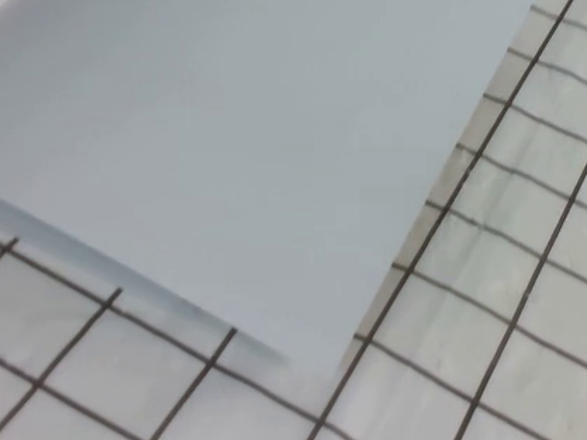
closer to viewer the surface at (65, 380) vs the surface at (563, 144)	the surface at (65, 380)
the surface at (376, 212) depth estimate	36.2 cm
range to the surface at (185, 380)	32.0 cm
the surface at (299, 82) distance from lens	38.1 cm
